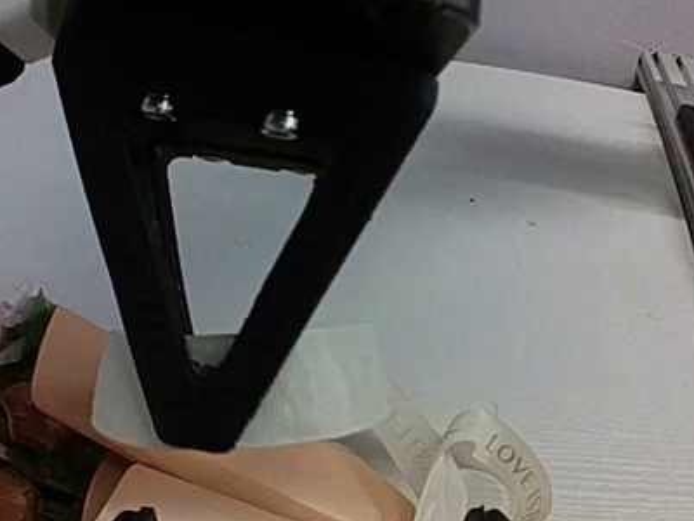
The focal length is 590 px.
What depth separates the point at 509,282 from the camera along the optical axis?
37.6cm

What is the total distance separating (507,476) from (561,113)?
35.2 cm

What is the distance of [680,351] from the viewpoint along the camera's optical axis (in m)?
0.335

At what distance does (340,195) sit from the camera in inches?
3.90

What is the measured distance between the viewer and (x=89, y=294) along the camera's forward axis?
1.206 ft

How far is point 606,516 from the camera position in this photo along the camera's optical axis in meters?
0.268

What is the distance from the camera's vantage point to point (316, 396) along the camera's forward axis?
12.0cm

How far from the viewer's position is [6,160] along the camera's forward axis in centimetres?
47.0

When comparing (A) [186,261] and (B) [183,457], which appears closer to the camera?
(B) [183,457]

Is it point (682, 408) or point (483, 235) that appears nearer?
point (682, 408)

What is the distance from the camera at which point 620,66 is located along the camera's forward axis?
22.23 inches

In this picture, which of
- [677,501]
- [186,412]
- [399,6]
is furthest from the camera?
[677,501]

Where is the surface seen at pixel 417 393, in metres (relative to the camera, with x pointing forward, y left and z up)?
(0.322, -0.039, -0.074)

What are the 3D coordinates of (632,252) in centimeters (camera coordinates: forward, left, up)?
(39.3, -20.6, 0.4)

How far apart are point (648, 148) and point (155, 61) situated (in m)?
0.492

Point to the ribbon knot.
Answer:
(469, 478)

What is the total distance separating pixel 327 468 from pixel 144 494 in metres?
0.079

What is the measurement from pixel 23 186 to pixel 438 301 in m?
0.350
